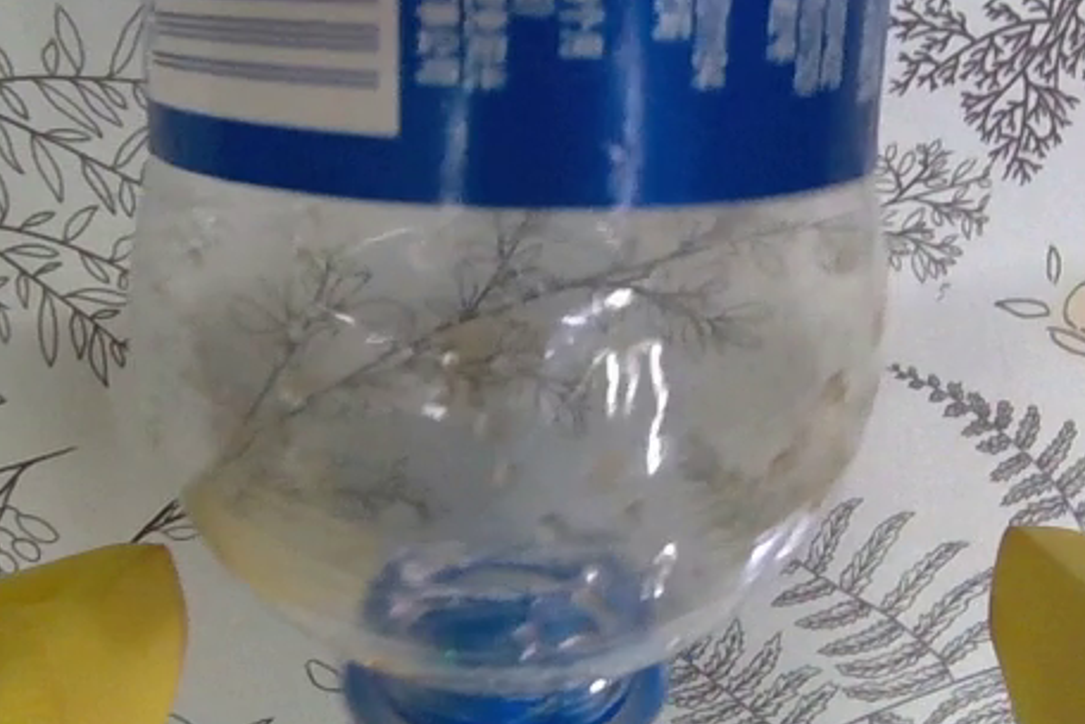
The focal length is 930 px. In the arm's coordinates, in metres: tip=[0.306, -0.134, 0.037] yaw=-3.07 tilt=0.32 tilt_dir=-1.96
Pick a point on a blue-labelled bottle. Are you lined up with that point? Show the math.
Blue-labelled bottle: pixel (507, 358)
Where the gripper would land: (550, 483)
Error right in the picture ≈ -0.008 m
Error up in the picture ≈ 0.030 m
Picture right, in the arm's axes = (cos(yaw), sin(yaw)) = (cos(-3.07), sin(-3.07)) = (-0.997, -0.072)
Picture up, in the arm's axes = (-sin(yaw), cos(yaw)) = (0.072, -0.997)
Move = error right * picture right + error up * picture up = -0.008 * (-0.997, -0.072) + 0.030 * (0.072, -0.997) = (0.010, -0.029) m
Goal = tip + move = (0.306, -0.134) + (0.010, -0.029) = (0.316, -0.163) m
Distance to move = sqrt(0.010^2 + (-0.029)^2) = 0.031 m
Lined up (within 0.02 m)? 0.031 >= 0.02, so no
